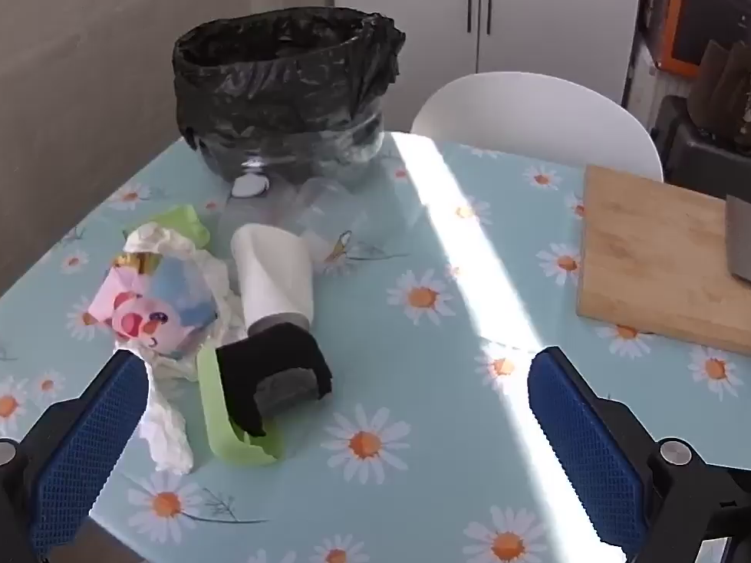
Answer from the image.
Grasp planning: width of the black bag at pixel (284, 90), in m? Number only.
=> 0.220
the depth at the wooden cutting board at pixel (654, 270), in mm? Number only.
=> 397
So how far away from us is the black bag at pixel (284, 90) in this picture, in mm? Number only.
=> 426
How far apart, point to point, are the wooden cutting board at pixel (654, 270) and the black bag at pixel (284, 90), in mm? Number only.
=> 411
